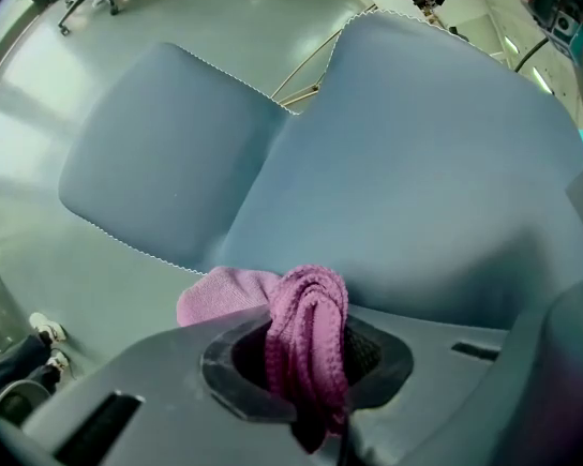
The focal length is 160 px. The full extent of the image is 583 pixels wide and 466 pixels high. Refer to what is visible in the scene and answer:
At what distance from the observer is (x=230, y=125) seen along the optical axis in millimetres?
263

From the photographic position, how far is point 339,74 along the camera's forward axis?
6.29 inches

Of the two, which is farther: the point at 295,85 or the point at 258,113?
the point at 295,85

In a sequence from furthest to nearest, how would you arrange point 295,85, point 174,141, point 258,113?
point 295,85
point 258,113
point 174,141

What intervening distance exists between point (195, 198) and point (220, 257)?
11.6 centimetres

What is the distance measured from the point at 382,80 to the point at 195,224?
346 millimetres

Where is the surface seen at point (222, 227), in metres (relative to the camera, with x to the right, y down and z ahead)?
(-0.128, -0.009, 0.288)

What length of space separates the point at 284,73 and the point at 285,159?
3.005 feet

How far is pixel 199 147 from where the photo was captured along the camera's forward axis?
250mm

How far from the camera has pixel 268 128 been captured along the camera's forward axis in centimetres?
28.9

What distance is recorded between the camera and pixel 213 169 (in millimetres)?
267

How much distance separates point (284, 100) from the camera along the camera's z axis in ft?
2.338

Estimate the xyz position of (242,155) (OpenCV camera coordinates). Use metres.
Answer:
(-0.094, -0.145, 0.281)

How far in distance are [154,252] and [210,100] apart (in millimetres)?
304

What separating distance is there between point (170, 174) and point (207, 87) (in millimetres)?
188

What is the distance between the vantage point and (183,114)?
22.5cm

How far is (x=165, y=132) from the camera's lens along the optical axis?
220 mm

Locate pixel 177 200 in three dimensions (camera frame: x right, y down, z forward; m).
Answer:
(-0.202, -0.054, 0.251)

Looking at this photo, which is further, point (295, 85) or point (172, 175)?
point (295, 85)

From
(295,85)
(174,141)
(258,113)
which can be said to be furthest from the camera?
(295,85)

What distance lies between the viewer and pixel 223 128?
25.9cm

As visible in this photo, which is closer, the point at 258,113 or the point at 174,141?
the point at 174,141

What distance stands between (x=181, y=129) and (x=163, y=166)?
0.249 feet
